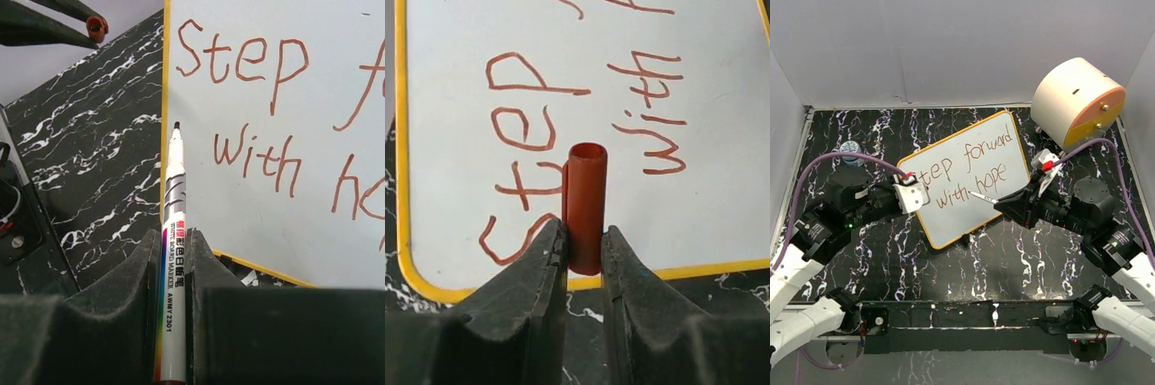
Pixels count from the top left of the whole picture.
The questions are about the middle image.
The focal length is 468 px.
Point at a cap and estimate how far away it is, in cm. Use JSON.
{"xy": [584, 193], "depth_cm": 12.9}
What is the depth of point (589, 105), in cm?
28.3
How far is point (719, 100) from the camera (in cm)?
32.4
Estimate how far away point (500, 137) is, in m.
0.254
